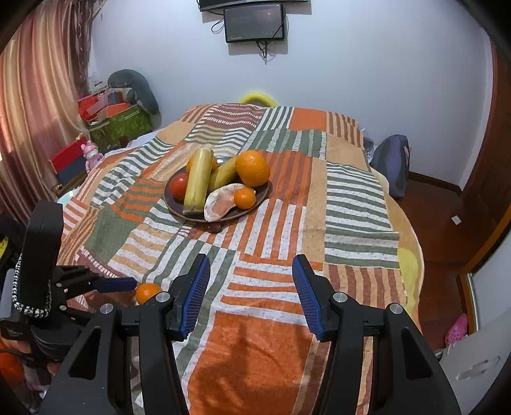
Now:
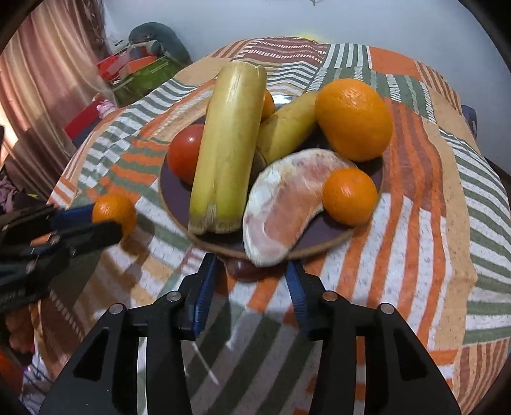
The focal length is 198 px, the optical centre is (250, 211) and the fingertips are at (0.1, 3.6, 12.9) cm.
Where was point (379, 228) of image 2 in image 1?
[262, 211]
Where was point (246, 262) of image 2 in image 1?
[205, 224]
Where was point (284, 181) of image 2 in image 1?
[219, 195]
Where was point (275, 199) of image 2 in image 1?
[215, 201]
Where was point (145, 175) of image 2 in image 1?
[152, 197]
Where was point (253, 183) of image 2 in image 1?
[207, 196]
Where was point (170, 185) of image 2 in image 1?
[170, 201]
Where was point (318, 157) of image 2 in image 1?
[235, 186]
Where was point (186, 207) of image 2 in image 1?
[180, 207]
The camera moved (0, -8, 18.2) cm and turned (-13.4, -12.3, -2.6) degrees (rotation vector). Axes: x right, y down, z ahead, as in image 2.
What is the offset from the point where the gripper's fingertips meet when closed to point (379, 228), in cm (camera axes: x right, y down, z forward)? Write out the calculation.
Match in image 1: (262, 211)
Lens distortion: too large to triangulate
Depth ≈ 11.2 cm
Right of the camera ≈ 8.7 cm
Down from the camera ≈ 1.1 cm
From the fingertips = (right, down, depth) - fingertips = (8.7, 1.1, 11.2) - (0.1, 3.6, 12.9) = (8.6, -2.5, -1.7) cm
If I closed now, would that point be between the fingertips? no
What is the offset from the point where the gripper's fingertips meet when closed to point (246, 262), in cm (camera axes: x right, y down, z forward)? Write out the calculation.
Match in image 1: (205, 224)
Lens distortion: small
Corrected for the turn = (205, 224) rotated by (13.4, 12.3, 2.6) degrees = (249, 176)
Parallax in y = 176 - 262 = -86 px
Pixels from centre = 176 - 211 = -35 px
Depth = (focal length * move down - pixels from centre * move ahead) / parallax = (198 * (-8) - (-35) * 18.2) / (-86) = (-1584 - (-637)) / (-86) = -947 / (-86) = 11.0 cm
Right of the camera = (x - centre x) * depth / focal length = (246 - 250) * 11.0 / 198 = -0.2 cm
Down from the camera = (y - centre y) * depth / focal length = (262 - 211) * 11.0 / 198 = 2.8 cm
From the fingertips = (right, down, depth) - fingertips = (-0.2, 2.8, 11.0) - (0.1, 3.6, 12.9) = (-0.3, -0.8, -1.9) cm
If I closed now, would that point be between the fingertips? maybe
